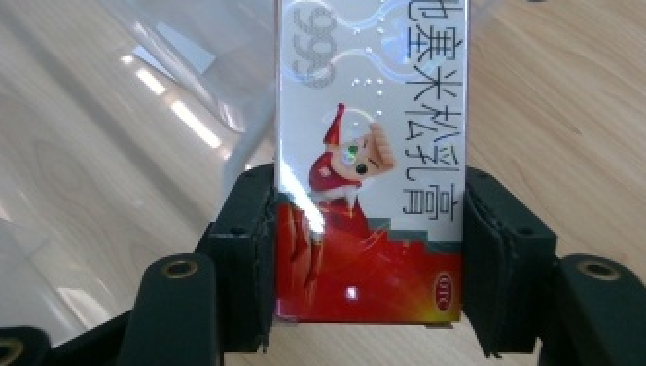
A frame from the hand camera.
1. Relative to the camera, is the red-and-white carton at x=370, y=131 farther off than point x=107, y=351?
yes
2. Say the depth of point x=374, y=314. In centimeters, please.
Point x=374, y=314 sits 8.9 centimeters from the camera.
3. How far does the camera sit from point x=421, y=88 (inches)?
The distance between the lens and point x=421, y=88 is 3.5 inches.
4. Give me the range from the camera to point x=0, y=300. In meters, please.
In camera coordinates, point x=0, y=300 has a depth of 0.244 meters.
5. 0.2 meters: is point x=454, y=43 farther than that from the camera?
no
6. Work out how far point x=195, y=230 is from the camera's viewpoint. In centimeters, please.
The depth of point x=195, y=230 is 26.6 centimeters.
